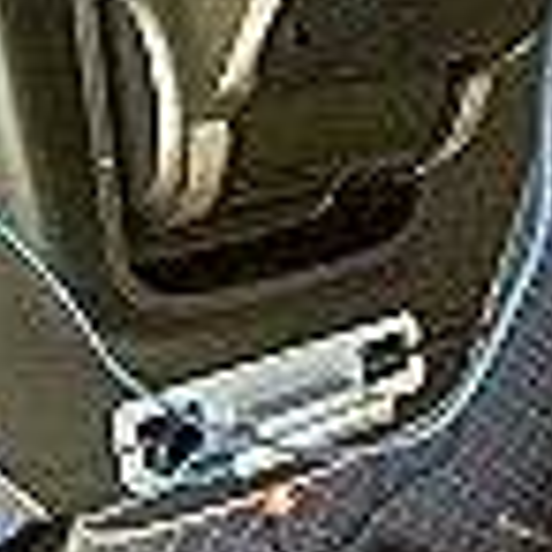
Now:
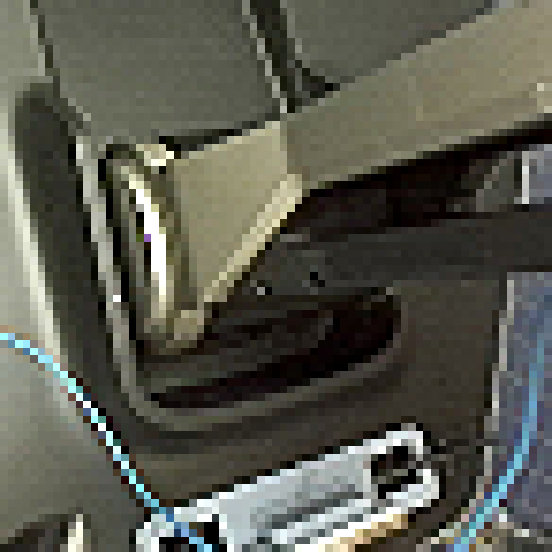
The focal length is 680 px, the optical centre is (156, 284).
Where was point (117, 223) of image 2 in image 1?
[118, 73]
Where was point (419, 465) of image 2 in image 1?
[410, 352]
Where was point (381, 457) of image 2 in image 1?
[374, 343]
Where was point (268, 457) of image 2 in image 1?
[252, 343]
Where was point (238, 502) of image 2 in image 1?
[218, 389]
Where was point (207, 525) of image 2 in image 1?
[186, 412]
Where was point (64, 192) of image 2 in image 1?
[50, 22]
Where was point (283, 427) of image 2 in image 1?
[276, 313]
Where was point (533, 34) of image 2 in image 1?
out of view
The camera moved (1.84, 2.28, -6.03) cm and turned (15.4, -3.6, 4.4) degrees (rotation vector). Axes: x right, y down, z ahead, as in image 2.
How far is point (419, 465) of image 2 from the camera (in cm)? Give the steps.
Match in image 1: (410, 352)
Lens distortion: small
Without the rotation = (410, 352) rotated by (-15.4, 3.6, -4.4) degrees = (491, 527)
Parallax in x = 491 - 419 = 72 px
Pixels from centre = 491 - 156 = 335 px
Depth = (focal length * move right - pixels from centre * move ahead) / parallax = (680 * 1.84 - 335 * (-6.03)) / 72 = (1251.2 - (-2020.05)) / 72 = 3271.25 / 72 = 45.4 cm
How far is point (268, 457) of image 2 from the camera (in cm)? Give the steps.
Match in image 1: (252, 343)
Lens distortion: small
Without the rotation = (252, 343) rotated by (-15.4, 3.6, -4.4) degrees = (316, 528)
Parallax in y = 528 - 457 = 71 px
Pixels from centre = 528 - 284 = 244 px
Depth = (focal length * move down - pixels from centre * move ahead) / parallax = (680 * 2.28 - 244 * (-6.03)) / 71 = (1550.4 - (-1471.32)) / 71 = 3021.72 / 71 = 42.6 cm
